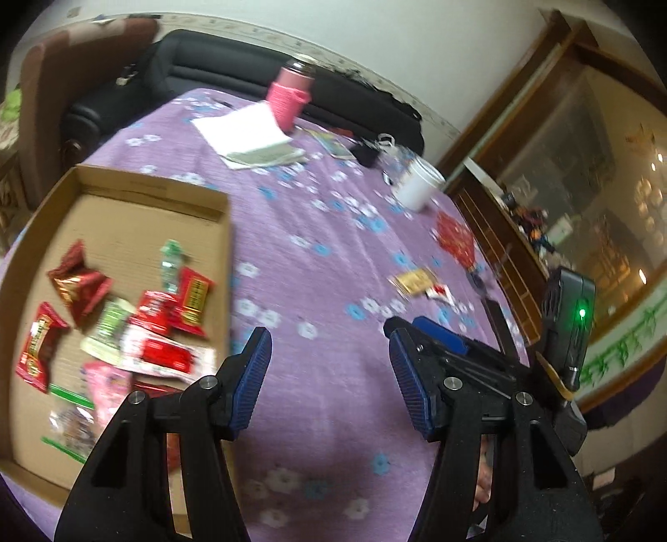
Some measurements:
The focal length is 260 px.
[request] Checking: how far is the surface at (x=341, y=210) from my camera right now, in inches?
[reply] Approx. 16.1 inches
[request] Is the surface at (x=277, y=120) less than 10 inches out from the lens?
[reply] Nope
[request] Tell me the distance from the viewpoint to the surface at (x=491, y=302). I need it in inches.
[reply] Approx. 19.6 inches
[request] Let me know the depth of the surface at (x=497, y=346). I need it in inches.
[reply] Approx. 16.2 inches
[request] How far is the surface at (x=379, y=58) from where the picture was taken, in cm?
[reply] Approx. 121.9 centimeters
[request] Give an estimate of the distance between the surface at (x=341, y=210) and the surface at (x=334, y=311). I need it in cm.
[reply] Approx. 19.0 centimeters
